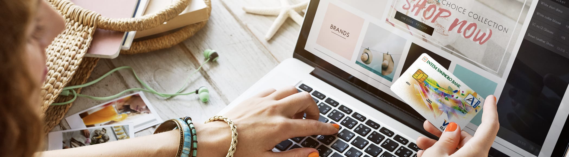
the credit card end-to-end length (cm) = 8.2
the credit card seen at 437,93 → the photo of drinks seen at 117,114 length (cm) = 34.8
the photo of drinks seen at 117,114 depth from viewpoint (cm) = 56.1
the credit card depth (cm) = 48.4
